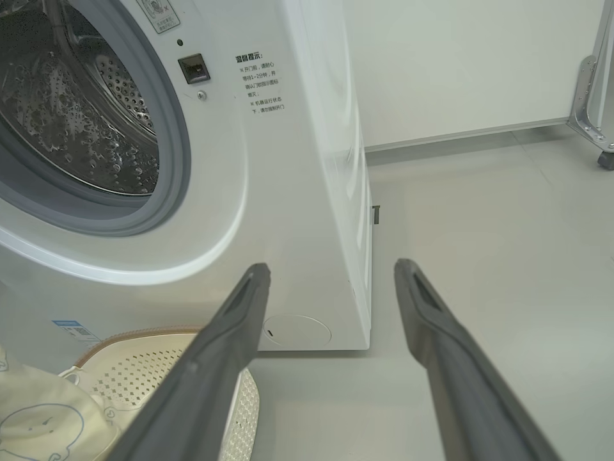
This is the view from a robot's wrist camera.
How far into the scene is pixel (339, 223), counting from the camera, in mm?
Maybe 340 mm.

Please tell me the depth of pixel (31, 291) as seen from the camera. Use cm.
Maybe 54.1 cm.

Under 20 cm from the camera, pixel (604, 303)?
No

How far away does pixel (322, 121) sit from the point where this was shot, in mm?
Looks like 289 mm.

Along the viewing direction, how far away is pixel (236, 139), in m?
Somewhere near 0.304 m.

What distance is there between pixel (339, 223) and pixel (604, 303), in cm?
Somewhere around 47.7 cm.

